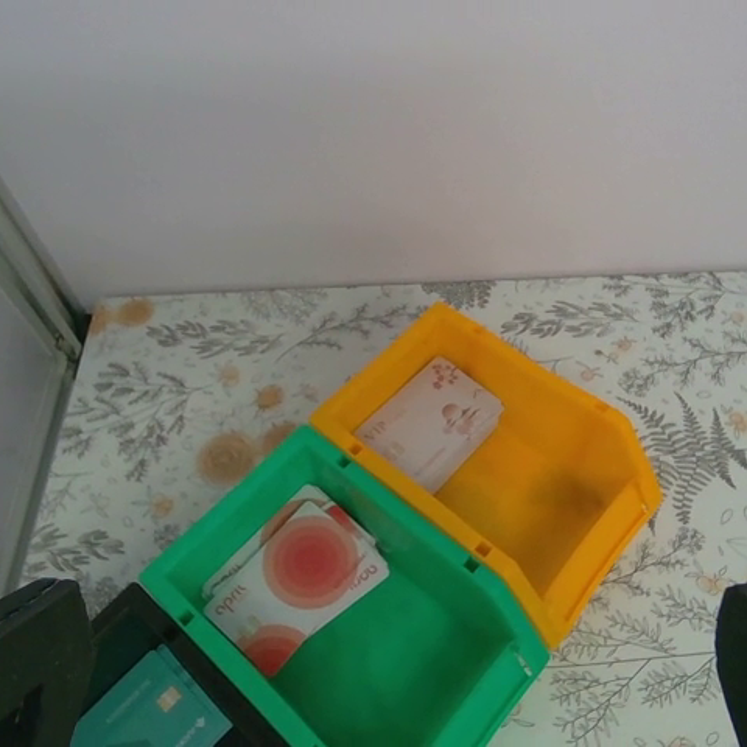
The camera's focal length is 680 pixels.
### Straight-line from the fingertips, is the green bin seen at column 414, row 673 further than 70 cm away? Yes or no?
No

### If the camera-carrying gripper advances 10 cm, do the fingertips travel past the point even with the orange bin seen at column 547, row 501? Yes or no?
No

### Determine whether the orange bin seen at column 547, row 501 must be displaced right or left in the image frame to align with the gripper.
left

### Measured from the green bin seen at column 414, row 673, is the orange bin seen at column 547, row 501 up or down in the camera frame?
up

